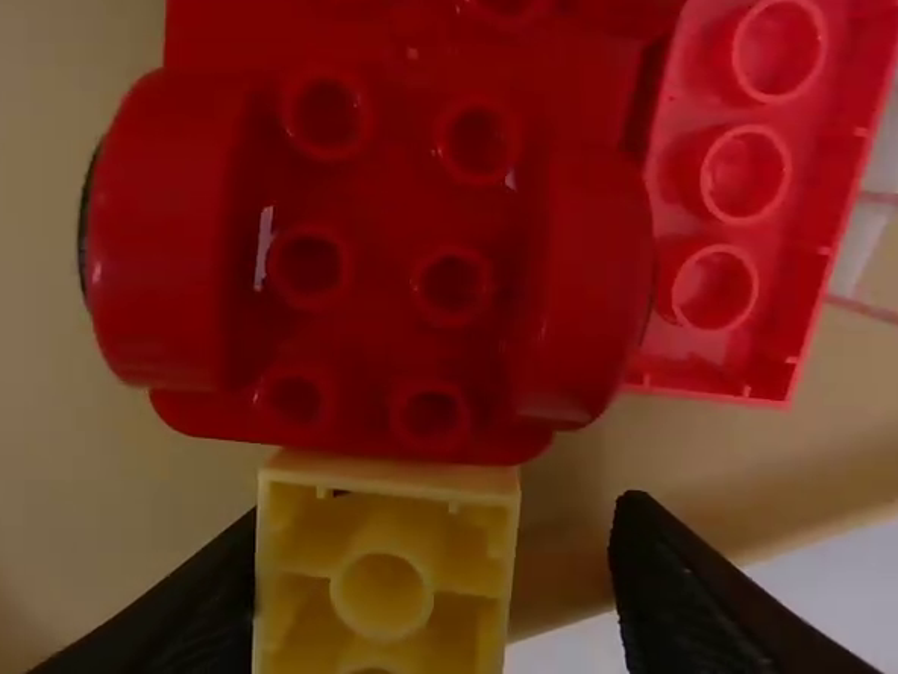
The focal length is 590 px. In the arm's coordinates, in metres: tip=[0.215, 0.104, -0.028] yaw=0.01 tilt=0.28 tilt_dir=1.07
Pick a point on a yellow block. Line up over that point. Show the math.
Yellow block: pixel (379, 591)
Where the gripper would land: (452, 530)
Error right in the image ≈ -0.012 m
Error up in the image ≈ 0.007 m, ignoring height (the point only appears below the landing spot because of the viewpoint)
Image right, in the arm's axes = (cos(yaw), sin(yaw)) = (cos(0.01), sin(0.01)) = (1.000, 0.010)
Image up, in the arm's axes = (-sin(yaw), cos(yaw)) = (-0.010, 1.000)
Move = error right × image right + error up × image up = -0.012 × (1.000, 0.010) + 0.007 × (-0.010, 1.000) = (-0.012, 0.007) m
Goal = tip + move = (0.215, 0.104) + (-0.012, 0.007) = (0.203, 0.111) m
Length of the move = √((-0.012)² + 0.007²) = 0.014 m
Lined up to begin with (within 0.02 m)? 0.014 < 0.02, so yes
